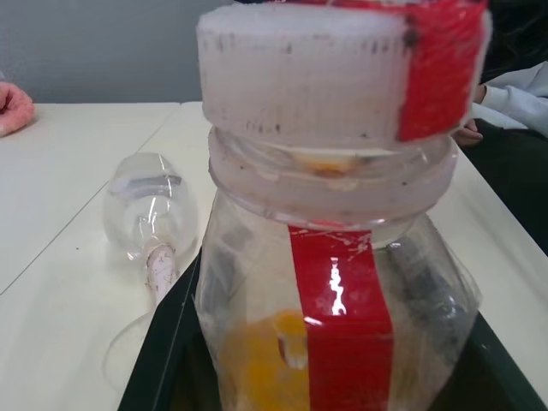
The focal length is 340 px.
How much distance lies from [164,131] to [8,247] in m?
0.25

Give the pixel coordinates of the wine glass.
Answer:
(148, 214)

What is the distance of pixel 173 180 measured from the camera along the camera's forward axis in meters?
0.24

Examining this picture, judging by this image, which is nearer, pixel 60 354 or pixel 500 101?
pixel 60 354

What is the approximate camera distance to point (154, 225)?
23.0cm

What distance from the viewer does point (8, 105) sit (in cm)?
49.5

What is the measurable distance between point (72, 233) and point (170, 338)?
276mm

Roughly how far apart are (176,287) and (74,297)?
0.671 feet

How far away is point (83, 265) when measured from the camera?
0.839ft

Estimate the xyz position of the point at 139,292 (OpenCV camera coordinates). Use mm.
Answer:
(-93, 58, 231)

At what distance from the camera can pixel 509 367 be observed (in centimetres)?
6.0

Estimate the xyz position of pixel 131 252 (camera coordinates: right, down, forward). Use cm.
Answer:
(-9.7, 2.9, 22.7)

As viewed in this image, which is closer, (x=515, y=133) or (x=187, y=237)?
(x=187, y=237)

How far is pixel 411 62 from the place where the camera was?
0.09 meters

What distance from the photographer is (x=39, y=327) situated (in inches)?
8.38

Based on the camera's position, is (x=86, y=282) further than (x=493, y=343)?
Yes

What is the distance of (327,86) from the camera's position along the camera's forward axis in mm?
75

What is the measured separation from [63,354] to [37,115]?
51.2cm
